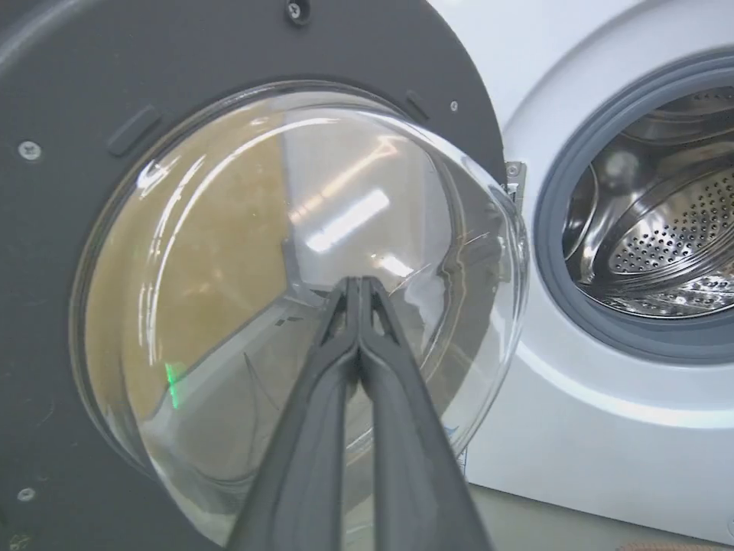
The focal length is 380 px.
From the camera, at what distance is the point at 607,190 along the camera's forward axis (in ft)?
2.338

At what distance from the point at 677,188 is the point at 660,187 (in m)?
0.029

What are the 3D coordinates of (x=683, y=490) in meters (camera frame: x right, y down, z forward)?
(0.429, 0.293, 0.491)

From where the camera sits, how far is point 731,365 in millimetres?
422

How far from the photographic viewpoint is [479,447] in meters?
0.584

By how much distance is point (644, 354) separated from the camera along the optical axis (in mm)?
452

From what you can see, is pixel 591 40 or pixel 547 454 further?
pixel 547 454

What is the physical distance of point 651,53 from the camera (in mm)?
335

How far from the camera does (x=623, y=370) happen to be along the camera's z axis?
1.536ft

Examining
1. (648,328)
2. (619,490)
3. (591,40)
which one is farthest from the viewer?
(619,490)

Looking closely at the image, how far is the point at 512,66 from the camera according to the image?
36.4cm

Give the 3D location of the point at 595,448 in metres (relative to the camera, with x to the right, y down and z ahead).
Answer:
(0.313, 0.238, 0.512)

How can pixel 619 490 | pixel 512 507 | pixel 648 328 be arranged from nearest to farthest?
pixel 648 328
pixel 619 490
pixel 512 507

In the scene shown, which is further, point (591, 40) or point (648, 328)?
point (648, 328)

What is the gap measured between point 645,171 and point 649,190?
3.9cm

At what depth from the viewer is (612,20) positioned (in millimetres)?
323

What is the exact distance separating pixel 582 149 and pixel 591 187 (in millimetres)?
373

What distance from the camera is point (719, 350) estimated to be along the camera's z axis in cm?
41.9

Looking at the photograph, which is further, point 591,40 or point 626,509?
point 626,509

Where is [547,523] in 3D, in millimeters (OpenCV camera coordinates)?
(278, 386, 577)

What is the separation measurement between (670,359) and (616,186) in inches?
15.48

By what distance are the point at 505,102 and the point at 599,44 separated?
0.327 feet

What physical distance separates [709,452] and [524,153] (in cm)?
44.7
